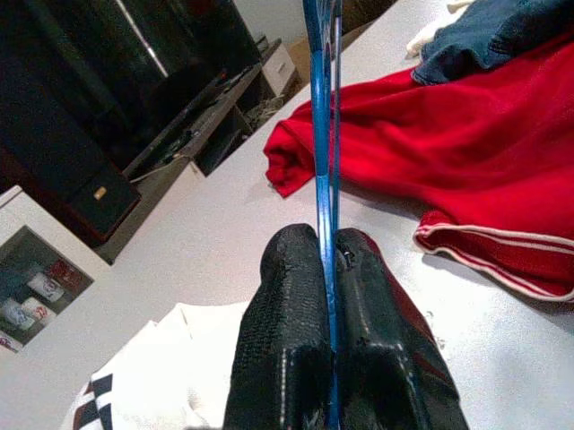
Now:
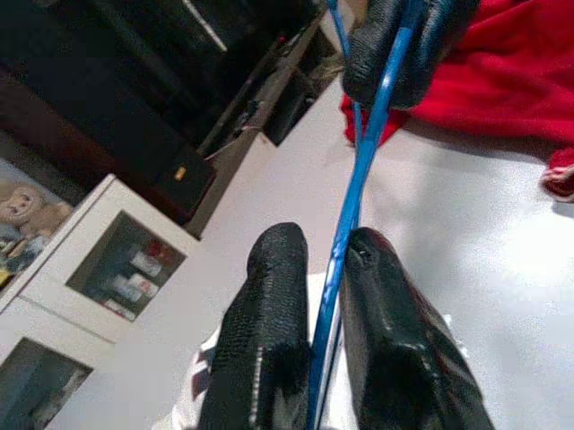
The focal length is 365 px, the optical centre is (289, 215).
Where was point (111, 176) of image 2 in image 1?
[17, 189]
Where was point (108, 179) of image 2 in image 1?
[12, 191]
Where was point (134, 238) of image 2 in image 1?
[35, 258]
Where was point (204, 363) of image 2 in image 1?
[91, 394]
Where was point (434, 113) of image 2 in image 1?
[342, 167]
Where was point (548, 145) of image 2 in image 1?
[424, 206]
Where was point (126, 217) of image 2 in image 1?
[29, 233]
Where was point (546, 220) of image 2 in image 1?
[415, 268]
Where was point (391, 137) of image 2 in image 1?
[306, 184]
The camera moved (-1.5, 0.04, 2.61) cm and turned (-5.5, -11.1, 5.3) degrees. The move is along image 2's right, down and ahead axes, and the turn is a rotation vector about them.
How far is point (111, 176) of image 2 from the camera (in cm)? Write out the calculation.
Same point in image 1: (17, 189)
Lens distortion: small
Without the rotation = (17, 189) rotated by (5.5, 11.1, -5.3) degrees = (110, 178)
Parallax in y = 178 - 176 = 2 px, too small to triangulate
Depth ≈ 99.3 cm
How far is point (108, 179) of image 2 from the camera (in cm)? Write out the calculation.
Same point in image 1: (12, 191)
Lens distortion: small
Without the rotation = (12, 191) rotated by (5.5, 11.1, -5.3) degrees = (106, 180)
Parallax in x = 106 - 108 = -2 px, too small to triangulate
Depth ≈ 98.8 cm
